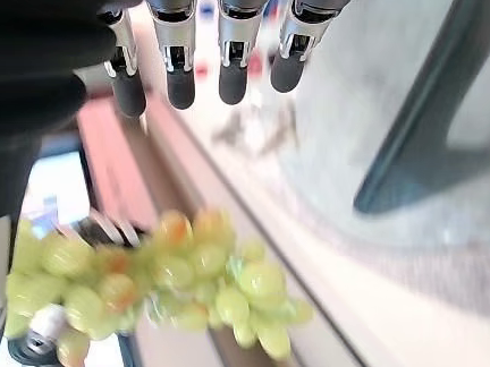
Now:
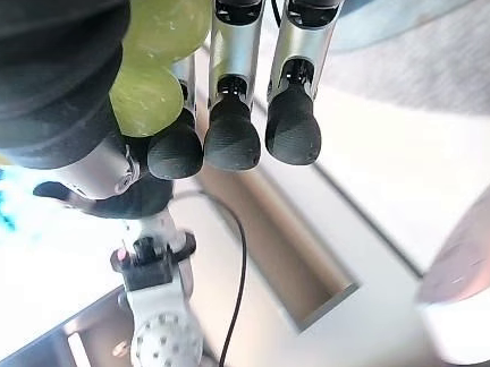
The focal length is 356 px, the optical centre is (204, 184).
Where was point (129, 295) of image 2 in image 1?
out of view
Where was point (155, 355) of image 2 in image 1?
out of view
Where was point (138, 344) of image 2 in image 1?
out of view
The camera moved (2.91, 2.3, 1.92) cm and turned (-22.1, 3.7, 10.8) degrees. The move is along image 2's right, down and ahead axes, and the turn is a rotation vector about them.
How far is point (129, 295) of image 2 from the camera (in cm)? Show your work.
Match in image 1: out of view, so can't triangulate
Estimated depth ≈ 29.9 cm
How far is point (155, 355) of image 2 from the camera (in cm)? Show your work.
Match in image 1: out of view, so can't triangulate
Estimated depth ≈ 29.4 cm
